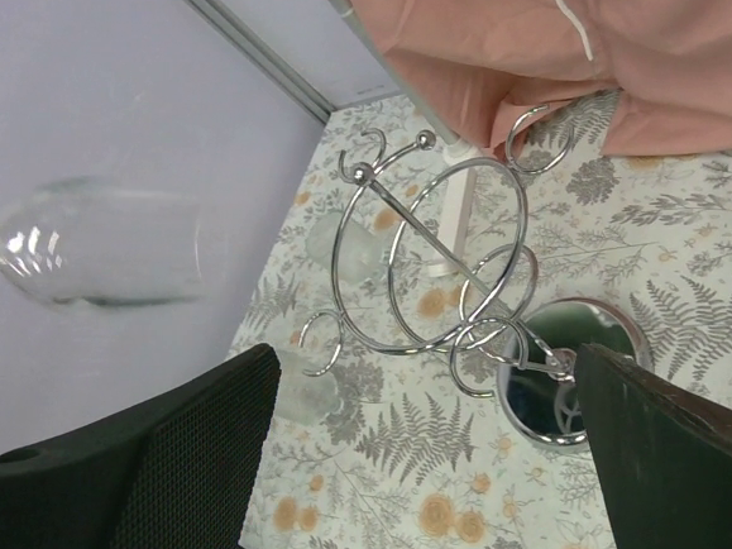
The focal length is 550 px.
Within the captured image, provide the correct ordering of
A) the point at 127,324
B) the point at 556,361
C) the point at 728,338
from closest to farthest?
the point at 728,338 → the point at 556,361 → the point at 127,324

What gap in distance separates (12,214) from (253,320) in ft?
1.111

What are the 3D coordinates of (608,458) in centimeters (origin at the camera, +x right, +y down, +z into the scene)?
(5.6, 4.3, 12.0)

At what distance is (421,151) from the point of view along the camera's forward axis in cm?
80.3

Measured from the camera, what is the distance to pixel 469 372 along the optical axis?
1.882ft

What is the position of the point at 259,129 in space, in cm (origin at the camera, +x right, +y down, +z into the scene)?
(-18.1, -25.2, 98.7)

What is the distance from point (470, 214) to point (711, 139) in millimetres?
279

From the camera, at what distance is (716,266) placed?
1.478 feet

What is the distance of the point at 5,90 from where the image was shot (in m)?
0.737

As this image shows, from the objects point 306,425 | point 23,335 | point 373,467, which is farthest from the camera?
point 23,335

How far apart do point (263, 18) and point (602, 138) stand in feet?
1.913

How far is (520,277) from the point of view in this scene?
23.04 inches

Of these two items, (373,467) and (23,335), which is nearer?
(373,467)

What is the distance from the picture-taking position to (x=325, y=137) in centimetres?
100.9

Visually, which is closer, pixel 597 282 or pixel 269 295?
pixel 597 282

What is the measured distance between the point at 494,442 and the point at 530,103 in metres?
0.393

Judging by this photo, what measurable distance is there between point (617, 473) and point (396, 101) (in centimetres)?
86.3

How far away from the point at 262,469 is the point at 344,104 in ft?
2.141

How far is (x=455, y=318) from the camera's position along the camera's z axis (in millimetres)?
620

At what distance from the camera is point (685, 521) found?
0.082m

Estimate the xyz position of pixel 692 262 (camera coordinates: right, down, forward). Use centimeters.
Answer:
(29.8, -1.1, 46.7)

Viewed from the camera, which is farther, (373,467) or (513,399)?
(373,467)

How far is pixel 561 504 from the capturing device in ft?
1.472
